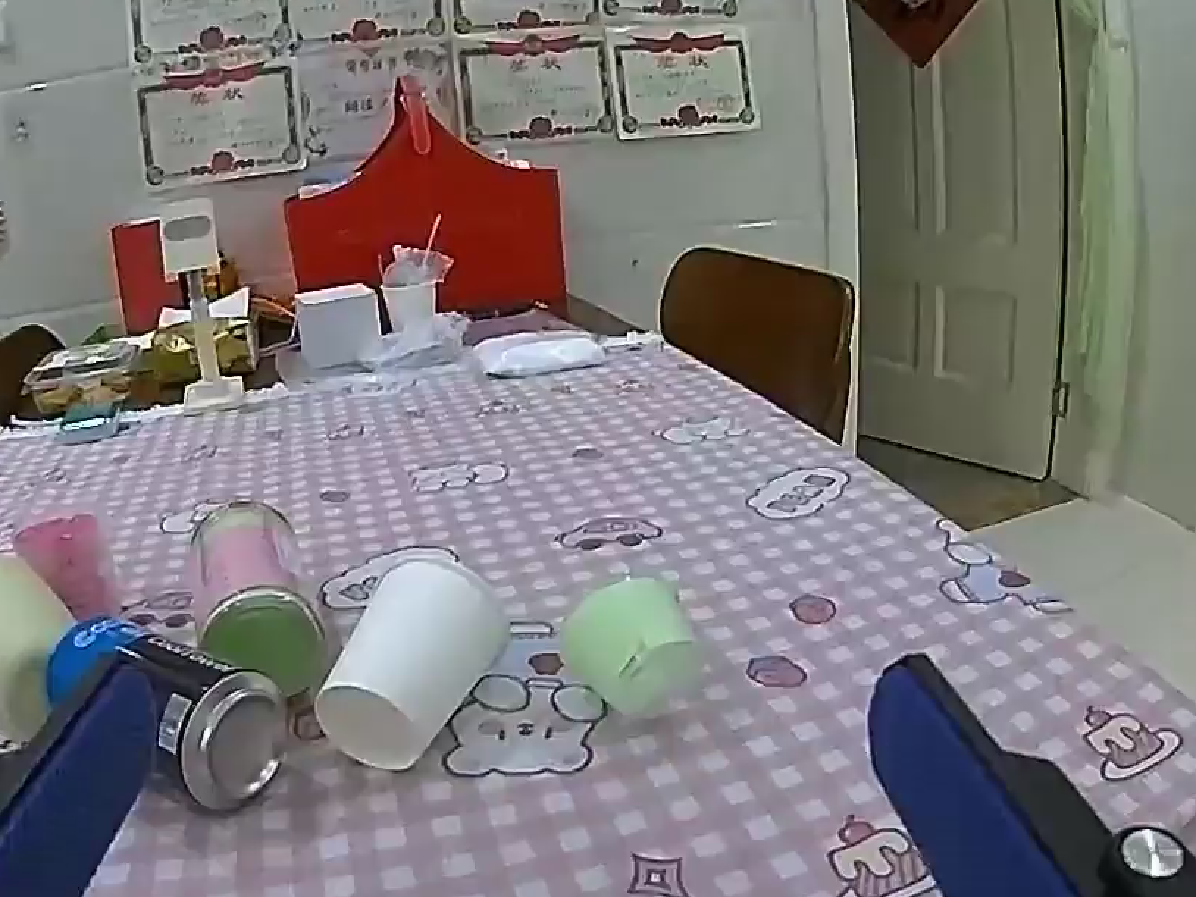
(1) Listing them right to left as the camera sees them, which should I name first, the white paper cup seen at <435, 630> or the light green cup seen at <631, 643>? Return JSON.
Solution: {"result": "the light green cup"}
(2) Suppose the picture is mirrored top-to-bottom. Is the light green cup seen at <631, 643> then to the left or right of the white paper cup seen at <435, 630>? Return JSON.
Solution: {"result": "right"}
